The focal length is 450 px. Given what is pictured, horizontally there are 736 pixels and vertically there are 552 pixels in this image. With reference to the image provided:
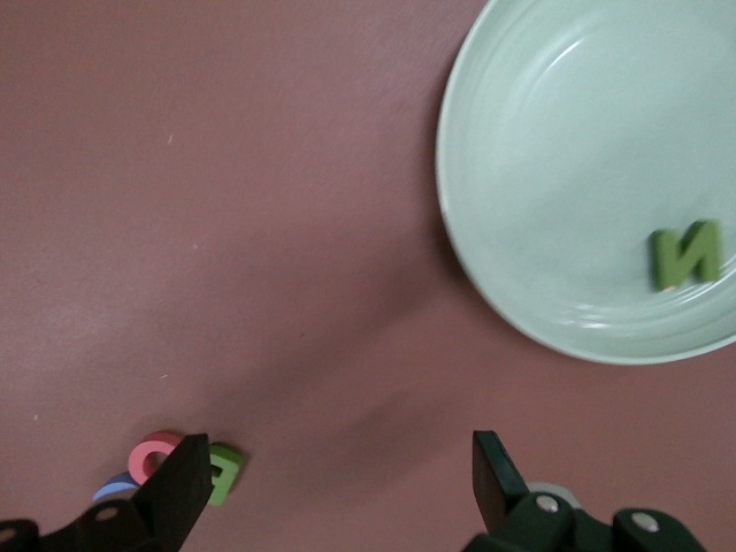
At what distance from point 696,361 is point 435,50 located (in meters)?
0.215

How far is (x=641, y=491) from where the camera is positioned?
0.849 ft

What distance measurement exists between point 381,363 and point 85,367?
0.160 metres

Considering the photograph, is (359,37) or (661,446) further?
(661,446)

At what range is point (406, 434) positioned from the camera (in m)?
0.249

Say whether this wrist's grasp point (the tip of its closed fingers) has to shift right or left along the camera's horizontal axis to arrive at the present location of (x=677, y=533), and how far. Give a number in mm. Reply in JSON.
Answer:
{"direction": "right", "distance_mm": 75}

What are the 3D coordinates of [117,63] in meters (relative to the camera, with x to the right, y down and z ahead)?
(-0.118, -0.100, 0.206)

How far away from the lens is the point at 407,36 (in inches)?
8.07

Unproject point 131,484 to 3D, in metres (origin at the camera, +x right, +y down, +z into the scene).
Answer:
(-0.134, 0.116, 0.247)

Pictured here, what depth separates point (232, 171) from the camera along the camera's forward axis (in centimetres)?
21.7

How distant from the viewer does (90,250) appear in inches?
8.85

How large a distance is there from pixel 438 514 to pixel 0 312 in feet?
0.872

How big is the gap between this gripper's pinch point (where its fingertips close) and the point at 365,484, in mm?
110

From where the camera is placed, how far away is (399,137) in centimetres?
21.4

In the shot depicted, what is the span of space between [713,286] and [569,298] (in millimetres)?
72

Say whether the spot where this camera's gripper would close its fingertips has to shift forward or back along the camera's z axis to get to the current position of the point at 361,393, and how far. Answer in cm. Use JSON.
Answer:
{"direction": "forward", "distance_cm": 7.9}

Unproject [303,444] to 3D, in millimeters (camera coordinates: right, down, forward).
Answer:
(-38, 94, 250)

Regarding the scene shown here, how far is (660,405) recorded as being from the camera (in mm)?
246

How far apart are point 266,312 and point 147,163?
0.093 m

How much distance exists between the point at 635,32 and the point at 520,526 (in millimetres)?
216

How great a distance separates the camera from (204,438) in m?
0.145

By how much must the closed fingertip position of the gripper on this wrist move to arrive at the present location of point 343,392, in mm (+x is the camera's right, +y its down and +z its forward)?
(-4, 3, 79)

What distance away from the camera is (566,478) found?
0.840 feet

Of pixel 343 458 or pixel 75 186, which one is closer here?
pixel 75 186

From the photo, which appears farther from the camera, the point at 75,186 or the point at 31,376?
the point at 31,376
